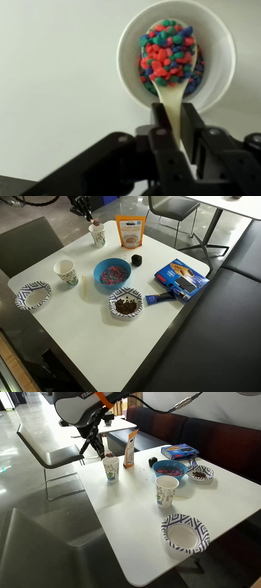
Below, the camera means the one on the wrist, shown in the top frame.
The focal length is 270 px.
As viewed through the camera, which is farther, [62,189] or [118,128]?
[118,128]

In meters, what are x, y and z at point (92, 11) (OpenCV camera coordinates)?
(-0.046, -0.104, 0.319)

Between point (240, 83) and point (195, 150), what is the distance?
0.193m

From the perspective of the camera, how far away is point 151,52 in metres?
0.178

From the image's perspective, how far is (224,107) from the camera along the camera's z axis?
30.7 cm

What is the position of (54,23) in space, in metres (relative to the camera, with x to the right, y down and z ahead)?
(-0.094, -0.092, 0.326)

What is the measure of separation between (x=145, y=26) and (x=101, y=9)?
0.418ft

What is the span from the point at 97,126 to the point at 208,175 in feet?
0.724

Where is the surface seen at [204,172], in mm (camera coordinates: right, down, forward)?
(35, 35, 127)

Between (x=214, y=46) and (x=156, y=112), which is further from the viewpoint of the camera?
(x=214, y=46)

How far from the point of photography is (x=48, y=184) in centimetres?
9.1

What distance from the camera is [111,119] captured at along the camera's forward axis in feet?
1.061

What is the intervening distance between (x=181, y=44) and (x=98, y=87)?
168 mm

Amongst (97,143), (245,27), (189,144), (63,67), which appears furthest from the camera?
(63,67)

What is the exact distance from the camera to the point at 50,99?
0.332 metres

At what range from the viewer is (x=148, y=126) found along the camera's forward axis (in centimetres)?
14.6

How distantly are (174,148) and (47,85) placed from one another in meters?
0.255

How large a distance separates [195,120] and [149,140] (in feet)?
0.111

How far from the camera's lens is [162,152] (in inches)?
4.10

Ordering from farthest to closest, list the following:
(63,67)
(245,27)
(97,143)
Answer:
(63,67)
(245,27)
(97,143)

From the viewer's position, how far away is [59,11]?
32.5 centimetres

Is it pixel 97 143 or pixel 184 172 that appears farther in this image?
pixel 97 143

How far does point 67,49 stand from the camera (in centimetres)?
32.6
